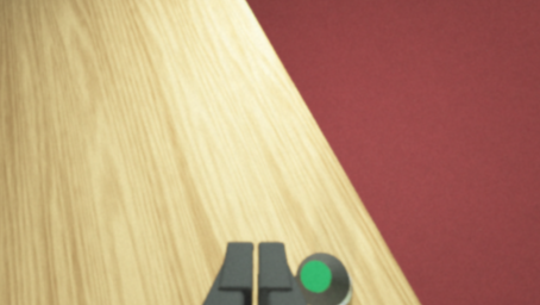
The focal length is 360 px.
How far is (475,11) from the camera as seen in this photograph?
5.413 feet

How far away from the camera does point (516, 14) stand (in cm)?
159.3

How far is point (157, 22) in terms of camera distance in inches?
33.69

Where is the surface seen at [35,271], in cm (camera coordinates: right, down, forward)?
(-44.7, 22.6, 66.5)

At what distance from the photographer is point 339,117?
160.2cm

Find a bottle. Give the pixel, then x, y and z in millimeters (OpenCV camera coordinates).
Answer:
(321, 280), at (52, 129, 357)

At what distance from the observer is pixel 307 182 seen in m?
0.606

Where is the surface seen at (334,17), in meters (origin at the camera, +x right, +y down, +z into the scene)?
(0.331, -0.690, 1.831)

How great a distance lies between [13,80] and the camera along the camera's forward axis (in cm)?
90.2

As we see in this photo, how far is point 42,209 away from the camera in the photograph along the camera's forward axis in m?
0.719

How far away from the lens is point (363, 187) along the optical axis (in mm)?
1453

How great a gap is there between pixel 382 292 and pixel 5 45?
3.667ft

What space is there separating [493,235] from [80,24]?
1.478 m

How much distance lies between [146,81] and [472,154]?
1.241 metres

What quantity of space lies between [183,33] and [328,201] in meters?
0.517
